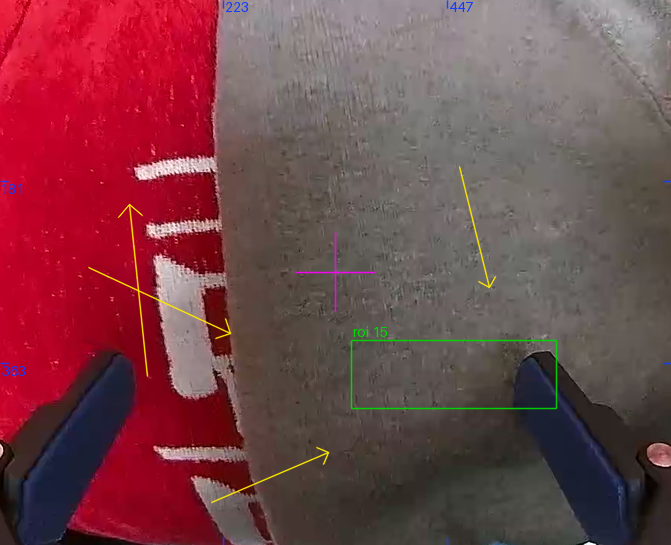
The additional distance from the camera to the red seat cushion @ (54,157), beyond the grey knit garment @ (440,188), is 5.5 cm.
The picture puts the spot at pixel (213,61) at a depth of 19.1 cm.
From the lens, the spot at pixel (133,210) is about 17.4 cm away.
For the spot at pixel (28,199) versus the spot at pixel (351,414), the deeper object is the spot at pixel (28,199).
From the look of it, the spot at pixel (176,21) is 20.2 cm from the camera.
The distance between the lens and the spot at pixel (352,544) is 12.0 cm.
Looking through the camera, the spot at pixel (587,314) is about 12.1 cm away.
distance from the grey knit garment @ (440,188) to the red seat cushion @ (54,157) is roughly 17.0 cm
